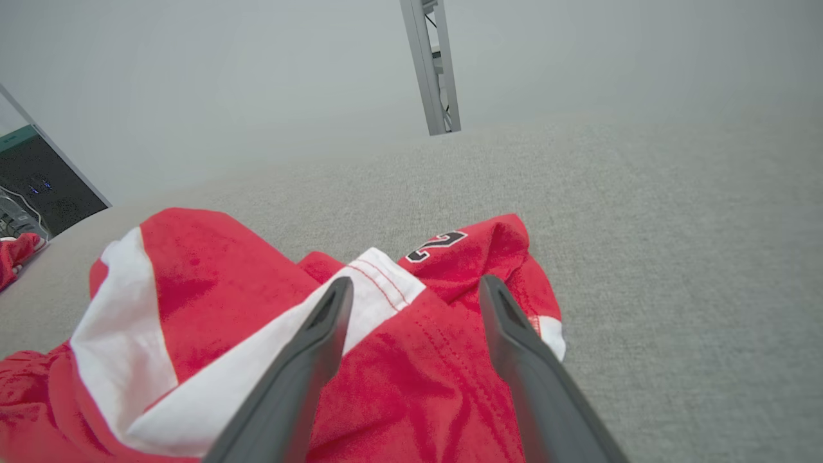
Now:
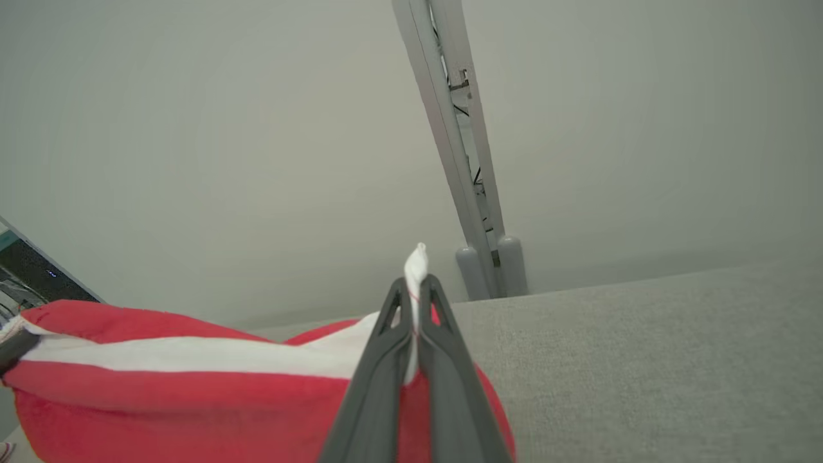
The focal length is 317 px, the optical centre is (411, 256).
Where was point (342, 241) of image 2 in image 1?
[329, 137]
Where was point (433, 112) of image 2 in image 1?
[407, 19]
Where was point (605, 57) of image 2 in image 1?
out of view
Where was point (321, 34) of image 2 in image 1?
out of view
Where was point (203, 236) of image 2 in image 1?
[209, 130]
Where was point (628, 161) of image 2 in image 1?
[551, 70]
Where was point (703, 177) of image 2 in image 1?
[606, 86]
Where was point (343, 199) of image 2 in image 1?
[332, 95]
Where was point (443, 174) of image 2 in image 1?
[414, 75]
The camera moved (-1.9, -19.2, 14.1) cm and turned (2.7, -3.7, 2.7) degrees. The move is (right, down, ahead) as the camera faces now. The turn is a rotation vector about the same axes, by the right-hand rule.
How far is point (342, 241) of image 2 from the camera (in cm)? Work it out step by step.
Same point in image 1: (329, 137)
Lens distortion: small
Without the rotation = (329, 137) rotated by (-2.7, 3.7, -2.7) degrees = (347, 159)
Parallax in y = 159 - 241 = -82 px
Pixels from centre = 159 - 256 = -97 px
Depth = (focal length * move down - pixels from centre * move ahead) / parallax = (317 * (-19.2) - (-97) * 14.1) / (-82) = (-6086.4 - (-1367.7)) / (-82) = -4718.7 / (-82) = 57.5 cm
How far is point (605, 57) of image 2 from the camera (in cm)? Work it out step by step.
Same point in image 1: out of view, so can't triangulate
Depth ≈ 34.9 cm
